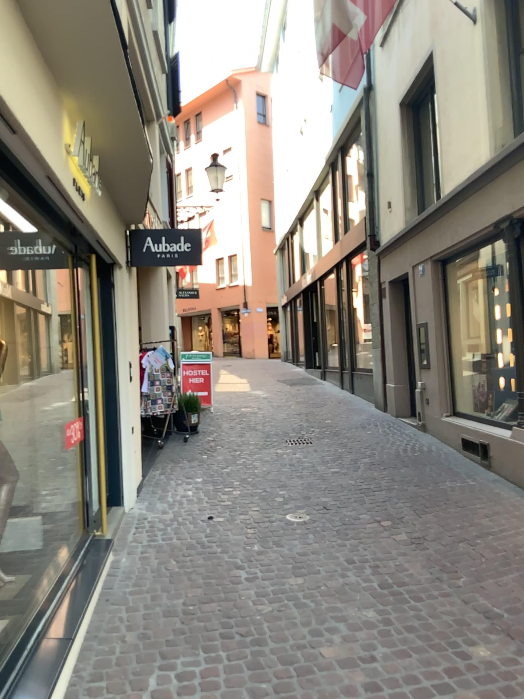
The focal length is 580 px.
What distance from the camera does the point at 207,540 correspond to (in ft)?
14.7

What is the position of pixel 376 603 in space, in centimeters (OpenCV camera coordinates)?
(68, 154, 350)

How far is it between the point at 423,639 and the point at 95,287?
11.0 ft

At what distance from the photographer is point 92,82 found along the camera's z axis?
2.88 metres

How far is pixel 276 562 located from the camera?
409 centimetres

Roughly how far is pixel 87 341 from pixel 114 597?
6.16 ft

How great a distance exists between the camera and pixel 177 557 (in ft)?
13.7

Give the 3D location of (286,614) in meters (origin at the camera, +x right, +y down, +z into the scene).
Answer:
(0.14, 1.54, 3.36)

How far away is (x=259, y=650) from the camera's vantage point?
9.83ft

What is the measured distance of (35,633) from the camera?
2.74 meters

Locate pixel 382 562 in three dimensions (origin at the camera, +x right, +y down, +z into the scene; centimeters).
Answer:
(84, 152, 410)

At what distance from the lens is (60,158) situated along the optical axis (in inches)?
114

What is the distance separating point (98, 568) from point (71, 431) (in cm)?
96

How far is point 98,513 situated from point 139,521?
59 cm

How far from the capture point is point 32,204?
3.29 metres

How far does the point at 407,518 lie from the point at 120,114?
3836 mm

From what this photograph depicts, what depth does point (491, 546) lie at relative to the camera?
171 inches
